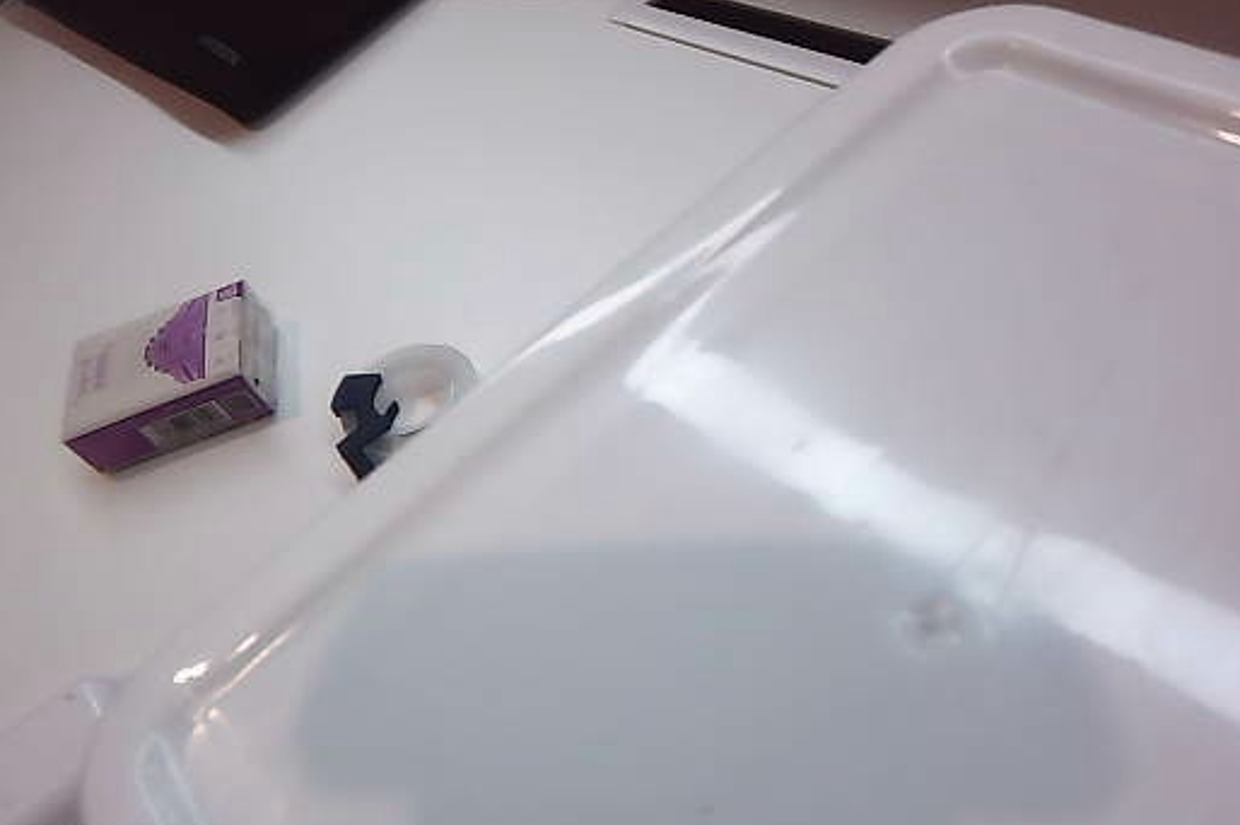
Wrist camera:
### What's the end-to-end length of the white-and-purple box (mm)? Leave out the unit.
81

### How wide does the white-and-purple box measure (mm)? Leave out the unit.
51

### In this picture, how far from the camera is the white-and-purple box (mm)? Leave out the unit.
394

